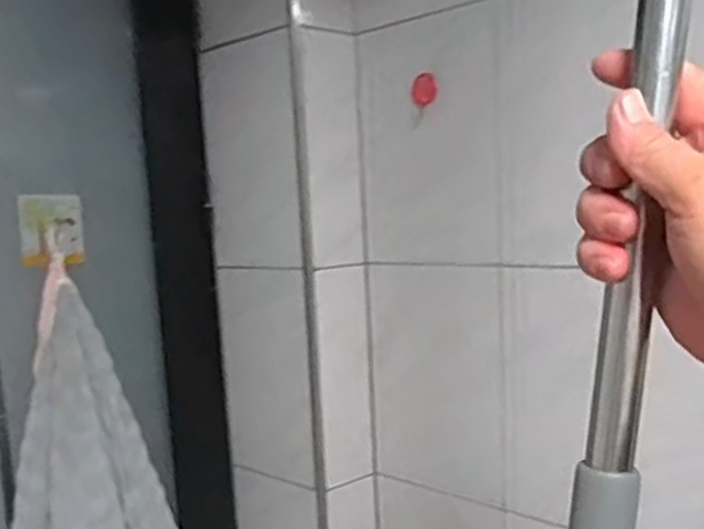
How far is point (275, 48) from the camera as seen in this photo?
3.434 ft

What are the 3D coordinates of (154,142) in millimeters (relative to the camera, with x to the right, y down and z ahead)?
(-279, -168, 1131)

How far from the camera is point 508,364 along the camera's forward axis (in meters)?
0.934

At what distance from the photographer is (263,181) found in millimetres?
1092

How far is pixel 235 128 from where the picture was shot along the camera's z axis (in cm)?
111.5

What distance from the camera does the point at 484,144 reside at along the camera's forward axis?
3.163ft

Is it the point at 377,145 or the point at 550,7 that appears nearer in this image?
the point at 550,7

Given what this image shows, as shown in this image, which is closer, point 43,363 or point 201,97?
point 43,363

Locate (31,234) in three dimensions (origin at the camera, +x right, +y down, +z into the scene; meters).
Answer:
(-0.404, -0.034, 0.997)

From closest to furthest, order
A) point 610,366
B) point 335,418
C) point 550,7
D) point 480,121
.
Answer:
point 610,366 → point 550,7 → point 480,121 → point 335,418

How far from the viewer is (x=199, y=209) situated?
116.6cm

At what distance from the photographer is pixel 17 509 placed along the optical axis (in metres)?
0.959

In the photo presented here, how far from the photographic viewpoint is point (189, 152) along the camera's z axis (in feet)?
3.778

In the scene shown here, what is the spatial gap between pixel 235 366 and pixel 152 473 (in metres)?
0.206

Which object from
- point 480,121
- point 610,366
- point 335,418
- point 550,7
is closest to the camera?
point 610,366

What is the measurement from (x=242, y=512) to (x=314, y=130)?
586 millimetres

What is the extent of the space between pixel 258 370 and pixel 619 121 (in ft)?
2.829

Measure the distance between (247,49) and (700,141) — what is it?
83.3 centimetres

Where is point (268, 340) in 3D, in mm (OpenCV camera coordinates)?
(-118, 111, 1101)

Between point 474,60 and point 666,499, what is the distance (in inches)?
24.44

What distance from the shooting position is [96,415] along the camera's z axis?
960 millimetres

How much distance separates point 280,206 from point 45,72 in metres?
0.365
